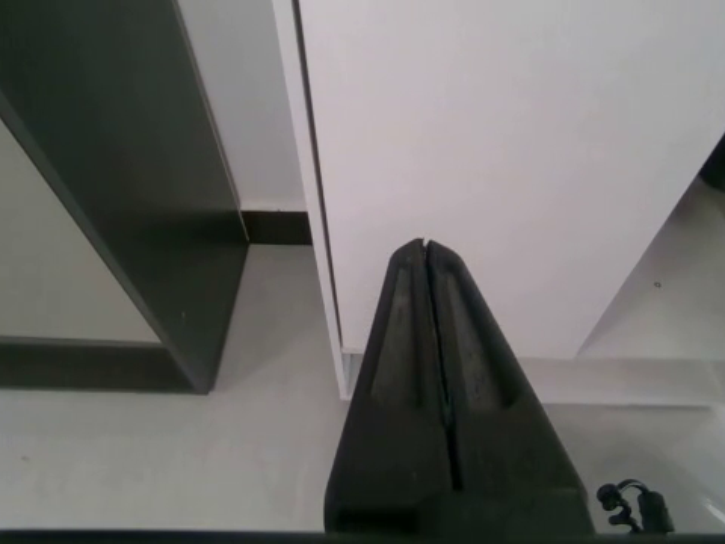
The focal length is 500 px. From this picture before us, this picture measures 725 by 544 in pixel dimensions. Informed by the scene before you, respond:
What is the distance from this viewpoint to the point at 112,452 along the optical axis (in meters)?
0.619

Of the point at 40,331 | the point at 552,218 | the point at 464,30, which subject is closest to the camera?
the point at 464,30

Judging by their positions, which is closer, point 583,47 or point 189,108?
point 583,47

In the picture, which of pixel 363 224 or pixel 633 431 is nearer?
pixel 363 224

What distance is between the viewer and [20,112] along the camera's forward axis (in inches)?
12.71

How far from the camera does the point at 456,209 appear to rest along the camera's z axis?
0.361 meters

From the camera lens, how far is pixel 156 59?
494 mm

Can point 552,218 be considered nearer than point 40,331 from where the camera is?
Yes

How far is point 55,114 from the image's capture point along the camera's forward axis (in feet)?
1.160

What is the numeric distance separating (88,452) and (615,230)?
0.643m

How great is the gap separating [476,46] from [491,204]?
0.397ft

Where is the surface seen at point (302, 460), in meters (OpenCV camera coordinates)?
(-0.073, 0.231, 0.605)

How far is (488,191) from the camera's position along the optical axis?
0.346 metres

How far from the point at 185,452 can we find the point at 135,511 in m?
0.081

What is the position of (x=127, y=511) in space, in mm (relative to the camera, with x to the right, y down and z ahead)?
(-273, 280, 579)

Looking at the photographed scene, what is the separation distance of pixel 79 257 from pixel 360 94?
29.4 cm

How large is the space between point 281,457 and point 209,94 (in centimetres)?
45.8

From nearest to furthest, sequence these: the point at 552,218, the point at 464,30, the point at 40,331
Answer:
the point at 464,30 → the point at 552,218 → the point at 40,331

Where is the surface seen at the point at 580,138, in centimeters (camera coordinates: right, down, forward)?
(13.8, -8.5, 30.5)

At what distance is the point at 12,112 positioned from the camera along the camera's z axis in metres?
0.319

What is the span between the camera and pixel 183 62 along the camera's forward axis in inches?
21.84

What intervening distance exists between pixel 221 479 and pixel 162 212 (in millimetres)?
324

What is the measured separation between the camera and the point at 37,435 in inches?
24.89
